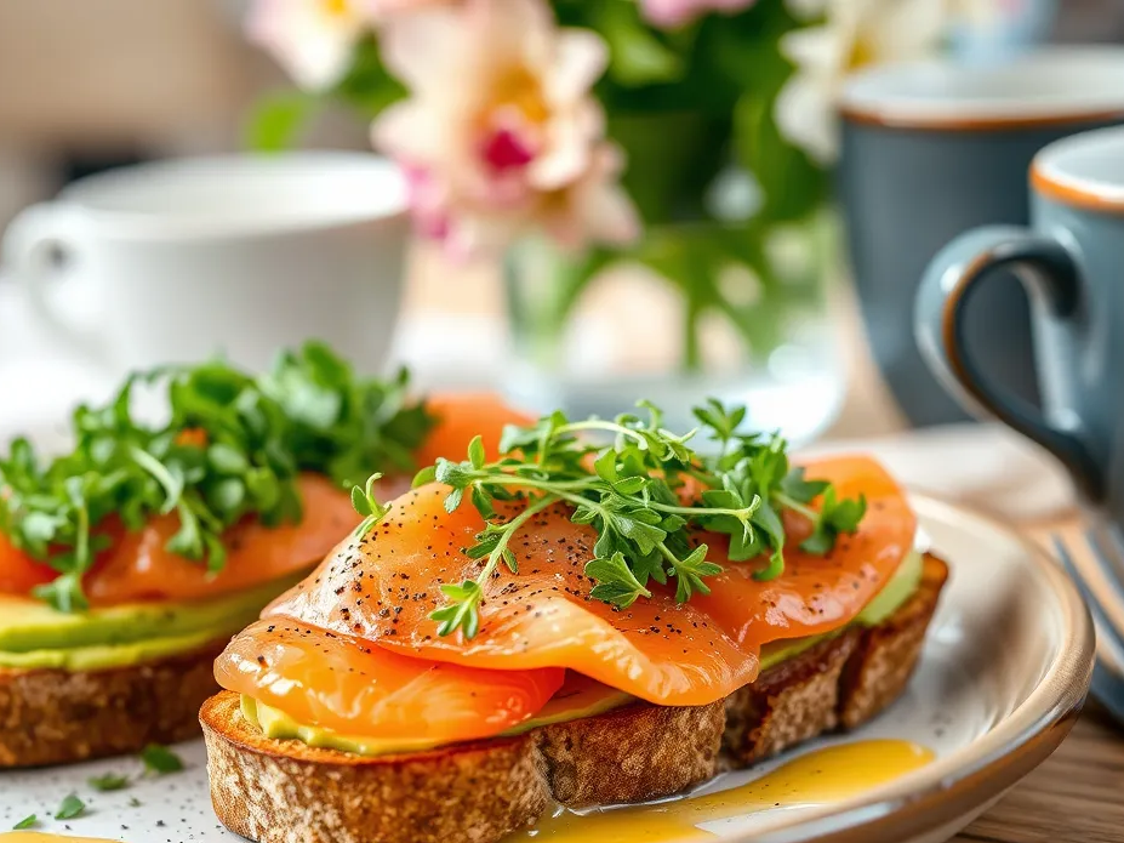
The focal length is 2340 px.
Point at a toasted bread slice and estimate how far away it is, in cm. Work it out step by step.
Position in the image: (543, 759)
Endpoints: (223, 824), (905, 678)
Size in pixels = sqrt((905 - 223)^2 + (824 - 678)^2) = 697 px
Actual size: about 11.4 cm
Distance = focal length * actual size / size in pixels = 2340 * 11.4 / 697 = 38.3 cm
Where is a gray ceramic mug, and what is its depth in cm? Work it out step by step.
Position in the image: (975, 181)
Endpoints: (867, 332), (1085, 46)
Size in pixels = sqrt((1085 - 867)^2 + (332 - 46)^2) = 360 px
Actual size: about 8.4 cm
Distance = focal length * actual size / size in pixels = 2340 * 8.4 / 360 = 54.6 cm
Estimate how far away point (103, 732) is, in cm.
42.7
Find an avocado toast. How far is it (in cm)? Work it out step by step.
Position in the image: (568, 642)
Endpoints: (212, 752), (911, 531)
Size in pixels = sqrt((911 - 212)^2 + (752 - 531)^2) = 733 px
Actual size: about 12.1 cm
Distance = focal length * actual size / size in pixels = 2340 * 12.1 / 733 = 38.6 cm
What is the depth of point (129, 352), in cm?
58.9
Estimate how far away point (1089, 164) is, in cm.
47.7
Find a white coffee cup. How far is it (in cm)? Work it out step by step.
Position in the image: (218, 257)
Endpoints: (9, 269), (404, 246)
Size in pixels = sqrt((404 - 9)^2 + (269 - 246)^2) = 396 px
Actual size: about 9.8 cm
Distance = focal length * actual size / size in pixels = 2340 * 9.8 / 396 = 57.9 cm
